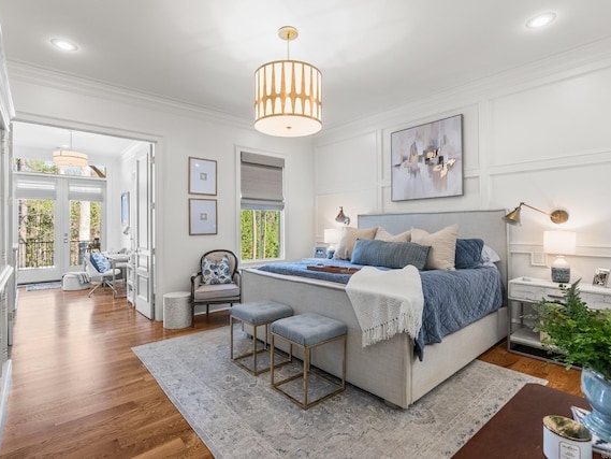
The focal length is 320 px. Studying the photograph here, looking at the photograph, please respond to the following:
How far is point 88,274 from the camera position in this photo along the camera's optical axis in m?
6.38

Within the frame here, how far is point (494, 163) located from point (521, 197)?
1.58 feet

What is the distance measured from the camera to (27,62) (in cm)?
324

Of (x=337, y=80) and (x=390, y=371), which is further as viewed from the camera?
(x=337, y=80)

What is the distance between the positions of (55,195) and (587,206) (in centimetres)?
922

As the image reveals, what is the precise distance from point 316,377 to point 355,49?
117 inches

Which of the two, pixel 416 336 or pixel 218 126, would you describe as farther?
pixel 218 126

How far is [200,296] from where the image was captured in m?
3.95

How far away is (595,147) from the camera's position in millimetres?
3081

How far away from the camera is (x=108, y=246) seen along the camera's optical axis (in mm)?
7674

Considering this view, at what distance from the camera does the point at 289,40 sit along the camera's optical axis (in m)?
2.91

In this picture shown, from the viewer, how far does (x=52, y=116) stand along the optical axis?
3.46 metres

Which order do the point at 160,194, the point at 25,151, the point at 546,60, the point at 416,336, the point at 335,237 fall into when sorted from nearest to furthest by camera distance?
the point at 416,336 → the point at 546,60 → the point at 160,194 → the point at 335,237 → the point at 25,151

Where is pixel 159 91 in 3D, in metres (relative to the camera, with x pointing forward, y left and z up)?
(3.99, 1.82, 1.71)

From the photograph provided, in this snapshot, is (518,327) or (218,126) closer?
(518,327)

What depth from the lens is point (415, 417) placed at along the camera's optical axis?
207cm

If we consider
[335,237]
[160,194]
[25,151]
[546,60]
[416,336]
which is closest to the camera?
[416,336]

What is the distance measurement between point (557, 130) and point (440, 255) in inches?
68.3

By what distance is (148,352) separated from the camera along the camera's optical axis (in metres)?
3.14

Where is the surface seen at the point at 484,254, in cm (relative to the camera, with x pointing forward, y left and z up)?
(356, -196, -27)

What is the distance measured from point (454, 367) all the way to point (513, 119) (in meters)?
2.74

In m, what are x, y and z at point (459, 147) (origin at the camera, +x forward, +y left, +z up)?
(3.99, -1.88, 1.00)

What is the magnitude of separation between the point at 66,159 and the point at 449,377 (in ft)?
20.9
